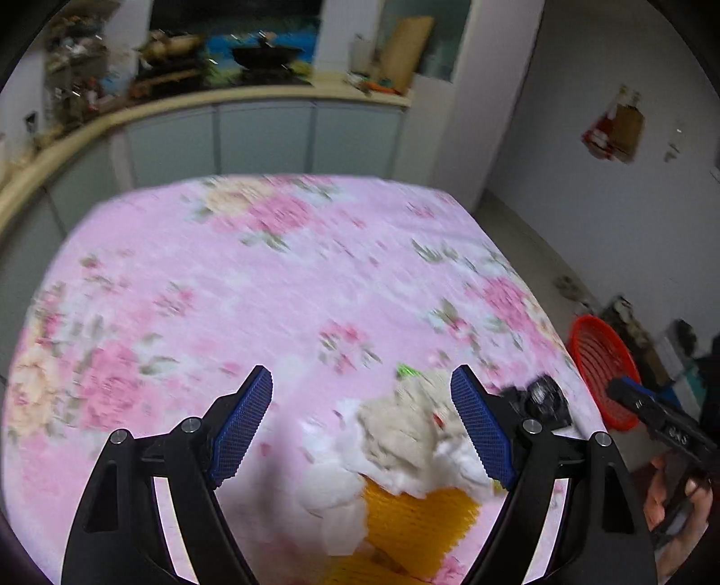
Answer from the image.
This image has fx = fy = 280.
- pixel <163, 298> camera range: 21.4 centimeters
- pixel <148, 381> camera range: 16.3 centimeters
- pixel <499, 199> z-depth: 213.0 centimeters
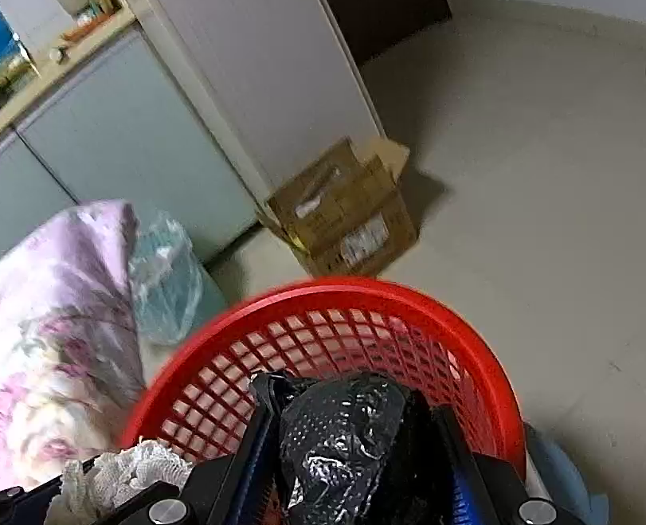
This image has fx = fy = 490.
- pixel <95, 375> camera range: 31.3 centimeters
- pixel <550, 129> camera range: 127.0 centimeters
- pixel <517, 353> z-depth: 88.3 centimeters
